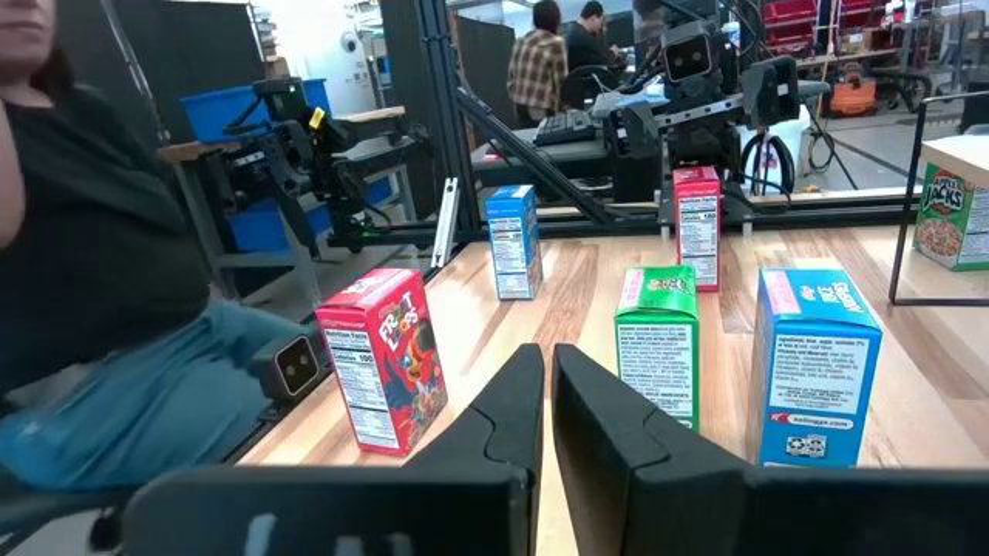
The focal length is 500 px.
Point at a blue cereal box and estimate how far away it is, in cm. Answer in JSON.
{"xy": [513, 226], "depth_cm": 55.2}
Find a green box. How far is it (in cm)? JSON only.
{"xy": [657, 325], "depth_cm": 25.5}
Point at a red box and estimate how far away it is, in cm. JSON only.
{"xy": [376, 325], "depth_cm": 33.0}
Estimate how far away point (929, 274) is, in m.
0.493
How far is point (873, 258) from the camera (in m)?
0.540
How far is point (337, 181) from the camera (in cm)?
87.6
